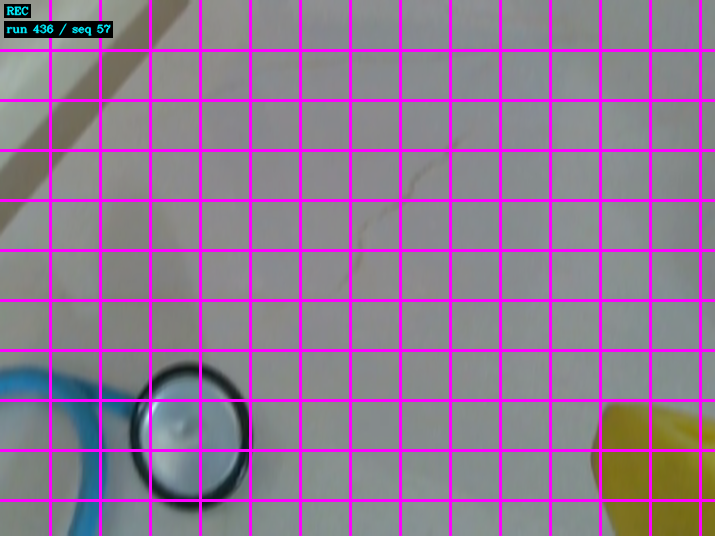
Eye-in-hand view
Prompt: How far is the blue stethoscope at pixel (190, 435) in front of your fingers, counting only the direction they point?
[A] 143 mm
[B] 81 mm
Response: B

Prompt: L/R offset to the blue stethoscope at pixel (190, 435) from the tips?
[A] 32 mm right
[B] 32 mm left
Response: B

